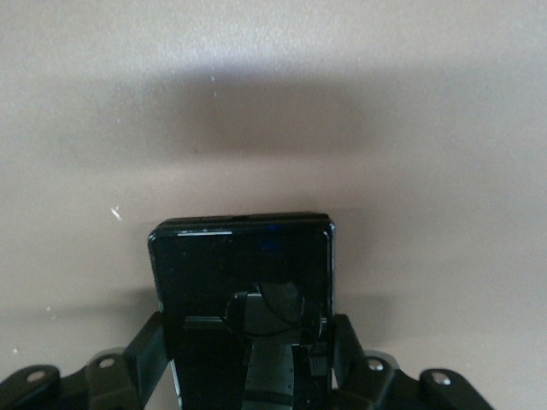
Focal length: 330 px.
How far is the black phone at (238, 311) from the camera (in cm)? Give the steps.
Physical span ≈ 6.9 cm
Edges: (161, 311), (333, 311)
Span in the image = 333 − 161 = 172 px
Distance = focal length × physical span ÷ span in the image = 330 × 6.9 ÷ 172 = 13.2 cm
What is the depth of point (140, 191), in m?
0.13
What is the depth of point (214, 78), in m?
0.12
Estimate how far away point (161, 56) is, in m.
0.12
